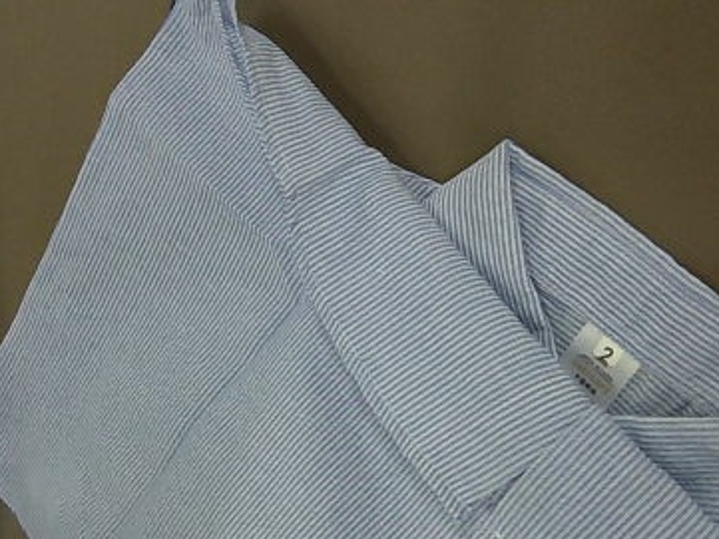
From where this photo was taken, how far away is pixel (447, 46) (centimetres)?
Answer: 38.3cm.
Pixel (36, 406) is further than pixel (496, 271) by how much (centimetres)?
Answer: 15.2cm.
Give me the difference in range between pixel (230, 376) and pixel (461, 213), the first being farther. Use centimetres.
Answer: 6.9cm.
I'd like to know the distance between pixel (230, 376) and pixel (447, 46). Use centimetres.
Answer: 17.8cm.
